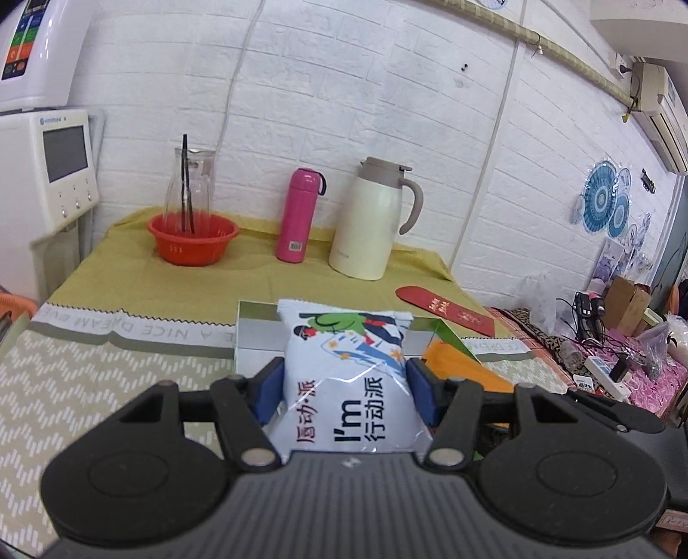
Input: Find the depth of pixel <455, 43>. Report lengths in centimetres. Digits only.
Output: 61.0
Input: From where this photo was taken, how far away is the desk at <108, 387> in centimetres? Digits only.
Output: 24.4
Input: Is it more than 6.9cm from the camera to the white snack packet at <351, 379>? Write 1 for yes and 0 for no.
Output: 1
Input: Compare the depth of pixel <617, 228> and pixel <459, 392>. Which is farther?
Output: pixel <617, 228>
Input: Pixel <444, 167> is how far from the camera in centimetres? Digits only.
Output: 76.5
